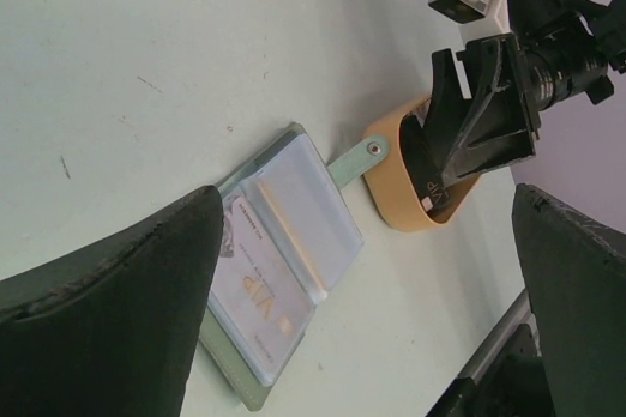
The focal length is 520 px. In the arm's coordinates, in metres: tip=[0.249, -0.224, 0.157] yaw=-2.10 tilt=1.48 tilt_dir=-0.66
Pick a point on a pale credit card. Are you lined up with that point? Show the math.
Pale credit card: pixel (262, 297)
Spot straight below the gripper: (86, 279)
Offset right in the picture: about 0.093 m
Offset up in the picture: about 0.008 m, ignoring height (the point only appears below the landing spot because of the viewpoint)
Picture right, in the arm's axes = (cos(yaw), sin(yaw)) = (cos(-2.10), sin(-2.10)) = (-0.505, -0.863)
Picture up, in the arm's axes = (-sin(yaw), cos(yaw)) = (0.863, -0.505)
Move = offset right * picture right + offset up * picture up = 0.093 * (-0.505, -0.863) + 0.008 * (0.863, -0.505) = (-0.040, -0.084) m
Goal = tip + move = (0.249, -0.224) + (-0.040, -0.084) = (0.209, -0.308) m
Length of the move = sqrt((-0.040)^2 + (-0.084)^2) = 0.093 m
Lined up (within 0.02 m)? 0.093 >= 0.02, so no
